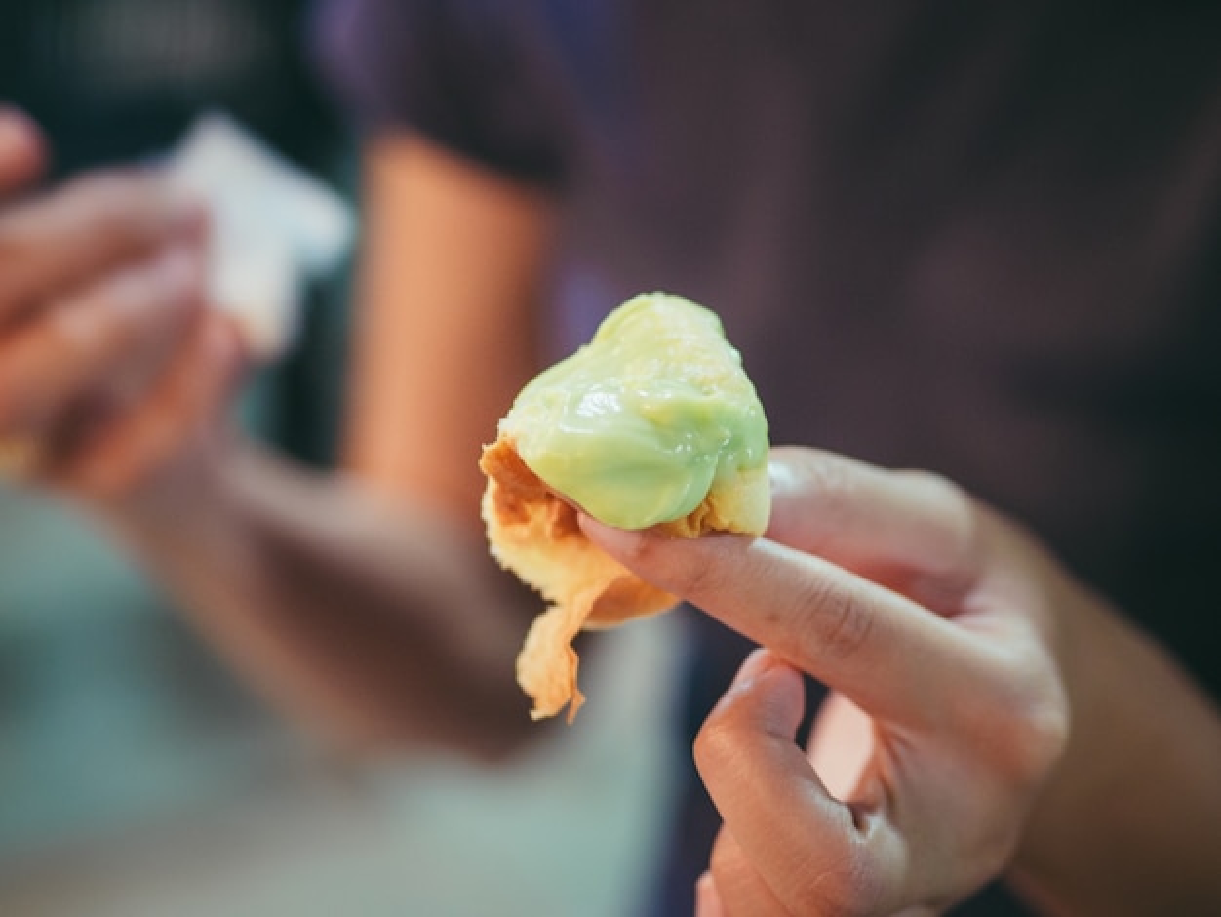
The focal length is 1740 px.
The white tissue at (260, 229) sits 0.480 m from the camera.
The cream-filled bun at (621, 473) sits 0.258 m from the camera.
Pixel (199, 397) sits 0.468 m from the camera.
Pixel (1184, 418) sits 0.399 m from the camera.
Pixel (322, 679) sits 0.532 m from the camera.
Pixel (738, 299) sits 0.436 m from the camera.
